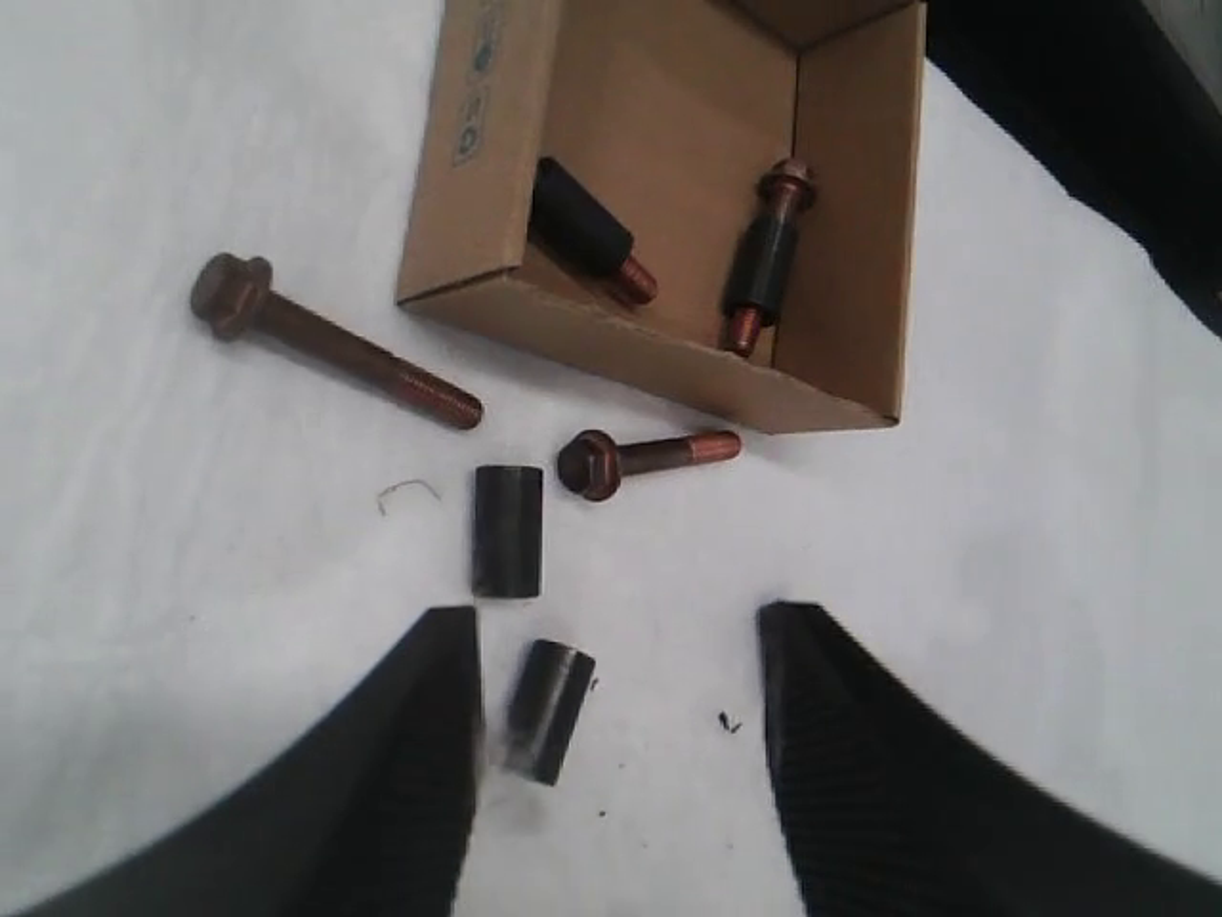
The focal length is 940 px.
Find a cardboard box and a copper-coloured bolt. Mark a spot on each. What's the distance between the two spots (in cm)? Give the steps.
Cardboard box: at (669, 104), depth ≈ 30.7 cm
Copper-coloured bolt: at (787, 186), depth ≈ 32.4 cm
Gap in the image plane ≈ 4.7 cm
Depth gap = 32.4 − 30.7 = 1.7 cm
Straight-line distance = √(gap in the image plane² + depth gap²) = √(4.7² + 1.7²) = 5.0 cm
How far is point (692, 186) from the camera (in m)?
0.31
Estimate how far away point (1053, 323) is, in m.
0.48
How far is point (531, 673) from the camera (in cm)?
24.6
